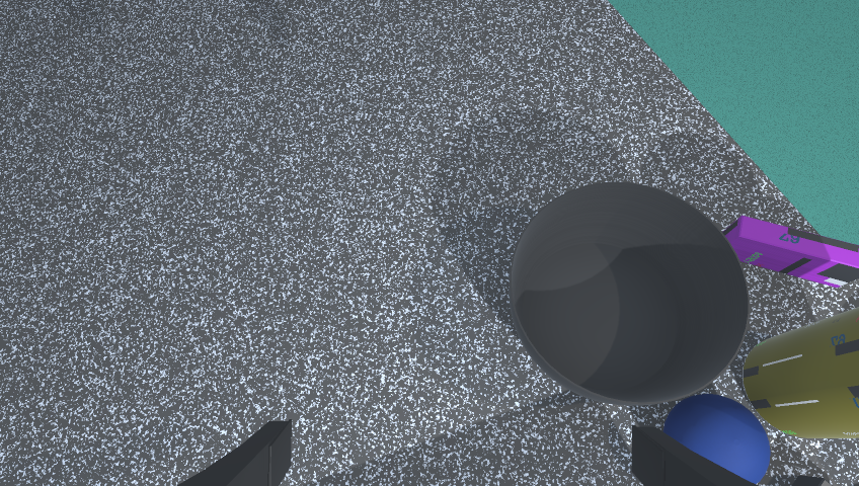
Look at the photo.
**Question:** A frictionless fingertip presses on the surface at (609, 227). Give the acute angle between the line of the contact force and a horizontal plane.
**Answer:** approximately 16°

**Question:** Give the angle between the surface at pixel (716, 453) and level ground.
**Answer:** approximately 25°

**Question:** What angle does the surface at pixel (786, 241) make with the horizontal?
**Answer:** approximately 1°

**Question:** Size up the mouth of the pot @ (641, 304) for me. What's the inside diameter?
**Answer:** approximately 13.5 cm

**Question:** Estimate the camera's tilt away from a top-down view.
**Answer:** approximately 22°

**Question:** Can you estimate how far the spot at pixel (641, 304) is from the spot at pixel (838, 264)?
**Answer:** approximately 12.5 cm

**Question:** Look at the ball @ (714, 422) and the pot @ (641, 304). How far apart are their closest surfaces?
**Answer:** approximately 0.9 cm

